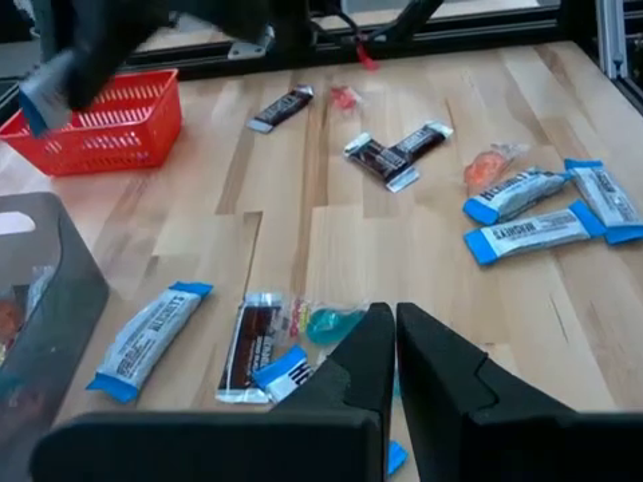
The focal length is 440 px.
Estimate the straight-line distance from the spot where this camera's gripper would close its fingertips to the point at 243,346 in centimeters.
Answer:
18.9

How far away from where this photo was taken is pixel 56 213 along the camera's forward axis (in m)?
0.30

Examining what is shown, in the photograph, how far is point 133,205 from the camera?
41.6 cm

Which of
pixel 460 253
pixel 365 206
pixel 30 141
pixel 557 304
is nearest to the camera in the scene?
pixel 557 304

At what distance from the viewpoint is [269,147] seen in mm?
450

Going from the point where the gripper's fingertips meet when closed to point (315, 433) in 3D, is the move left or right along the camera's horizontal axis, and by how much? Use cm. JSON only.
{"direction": "left", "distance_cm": 1.9}

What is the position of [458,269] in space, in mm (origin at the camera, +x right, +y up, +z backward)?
(98, -20, -302)

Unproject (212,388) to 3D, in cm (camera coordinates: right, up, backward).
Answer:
(-6.6, -9.1, -27.0)

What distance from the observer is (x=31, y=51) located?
3.40 metres

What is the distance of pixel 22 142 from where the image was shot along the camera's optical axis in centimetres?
43.2

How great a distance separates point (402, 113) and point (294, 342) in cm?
28.8

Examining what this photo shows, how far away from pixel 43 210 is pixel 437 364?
31.9cm

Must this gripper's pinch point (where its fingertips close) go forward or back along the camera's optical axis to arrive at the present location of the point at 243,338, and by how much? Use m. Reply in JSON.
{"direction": "forward", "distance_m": 0.174}

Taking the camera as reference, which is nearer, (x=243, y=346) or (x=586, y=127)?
(x=243, y=346)

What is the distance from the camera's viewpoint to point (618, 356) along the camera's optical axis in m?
0.24

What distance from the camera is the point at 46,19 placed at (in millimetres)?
242

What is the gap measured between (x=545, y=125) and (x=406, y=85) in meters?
0.17

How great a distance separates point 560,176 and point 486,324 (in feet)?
0.50

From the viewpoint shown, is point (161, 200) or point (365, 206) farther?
point (161, 200)

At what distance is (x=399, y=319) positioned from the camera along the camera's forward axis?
9.3cm

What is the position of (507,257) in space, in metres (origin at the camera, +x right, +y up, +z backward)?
(0.133, -0.012, -0.301)

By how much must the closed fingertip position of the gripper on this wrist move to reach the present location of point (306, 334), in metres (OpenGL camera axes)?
(-0.028, -0.041, -0.176)

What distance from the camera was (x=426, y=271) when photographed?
12.05 inches

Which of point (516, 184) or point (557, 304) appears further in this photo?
point (516, 184)

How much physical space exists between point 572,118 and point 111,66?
1.300ft

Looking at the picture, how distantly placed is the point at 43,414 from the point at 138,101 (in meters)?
0.35

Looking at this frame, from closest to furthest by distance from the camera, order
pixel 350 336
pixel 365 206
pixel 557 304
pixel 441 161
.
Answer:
pixel 350 336
pixel 557 304
pixel 365 206
pixel 441 161
